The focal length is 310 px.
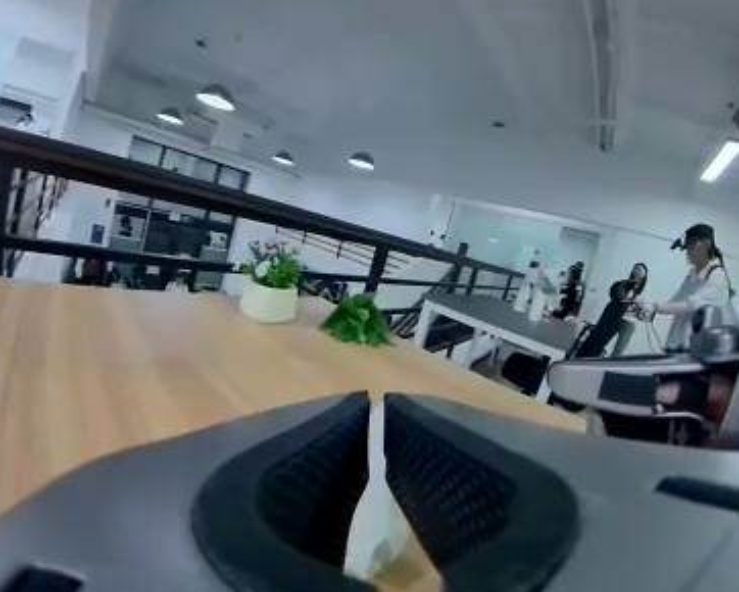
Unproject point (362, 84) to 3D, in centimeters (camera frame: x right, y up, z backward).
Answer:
(-11.8, 324.8, -407.0)

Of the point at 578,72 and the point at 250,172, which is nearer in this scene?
the point at 578,72

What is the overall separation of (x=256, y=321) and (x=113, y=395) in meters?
0.36

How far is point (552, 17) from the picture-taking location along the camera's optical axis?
196.8 cm

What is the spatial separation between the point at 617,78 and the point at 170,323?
424.1 cm

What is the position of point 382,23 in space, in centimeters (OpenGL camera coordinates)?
(15.1, 310.9, -270.9)

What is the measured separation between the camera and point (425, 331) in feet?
5.67

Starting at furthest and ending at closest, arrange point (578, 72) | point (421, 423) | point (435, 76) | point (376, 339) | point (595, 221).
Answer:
point (595, 221) → point (435, 76) → point (578, 72) → point (376, 339) → point (421, 423)

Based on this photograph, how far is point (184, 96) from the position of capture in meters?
4.68

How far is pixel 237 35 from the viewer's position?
3.17 m

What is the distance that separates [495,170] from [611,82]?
2428 millimetres

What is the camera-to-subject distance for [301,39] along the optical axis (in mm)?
3198

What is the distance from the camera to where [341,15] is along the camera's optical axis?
8.750 ft

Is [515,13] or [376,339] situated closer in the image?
[376,339]

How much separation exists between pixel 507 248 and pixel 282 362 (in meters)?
5.47

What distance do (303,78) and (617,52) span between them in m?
4.35

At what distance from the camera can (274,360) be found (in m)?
0.52

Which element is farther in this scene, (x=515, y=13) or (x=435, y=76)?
(x=435, y=76)

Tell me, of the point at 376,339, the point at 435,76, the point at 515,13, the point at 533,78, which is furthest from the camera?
the point at 435,76

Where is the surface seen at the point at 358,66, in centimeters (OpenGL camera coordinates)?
(-16.9, 324.5, -363.7)

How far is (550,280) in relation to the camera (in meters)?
1.74

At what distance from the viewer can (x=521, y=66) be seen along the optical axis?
2.85 m

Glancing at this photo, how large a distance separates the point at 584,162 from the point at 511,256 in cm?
203.6
